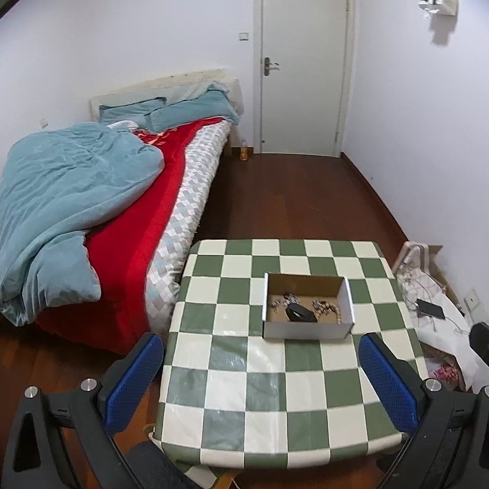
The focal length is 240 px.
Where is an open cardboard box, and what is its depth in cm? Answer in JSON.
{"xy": [308, 333], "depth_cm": 46.1}
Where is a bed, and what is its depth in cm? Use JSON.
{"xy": [187, 202], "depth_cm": 83.5}
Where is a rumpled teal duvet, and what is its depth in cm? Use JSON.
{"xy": [62, 202], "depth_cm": 53.1}
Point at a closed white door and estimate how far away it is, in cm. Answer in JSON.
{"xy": [302, 78], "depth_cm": 172.7}
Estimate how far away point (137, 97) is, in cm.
169.8
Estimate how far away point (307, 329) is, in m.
0.449
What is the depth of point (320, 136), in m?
2.187
